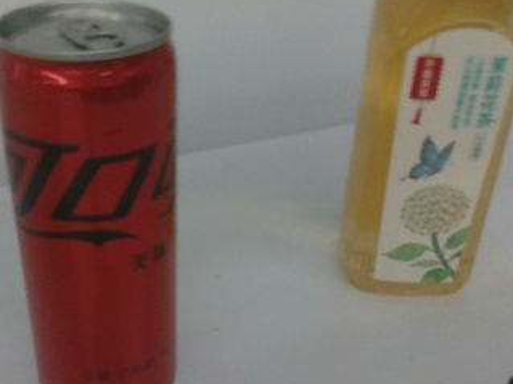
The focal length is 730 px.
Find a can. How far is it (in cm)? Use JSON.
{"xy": [92, 219], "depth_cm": 23.1}
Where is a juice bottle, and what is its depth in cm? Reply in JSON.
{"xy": [433, 140], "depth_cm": 30.2}
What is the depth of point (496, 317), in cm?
34.2
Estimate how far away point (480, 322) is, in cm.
33.9
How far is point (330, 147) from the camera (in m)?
0.489
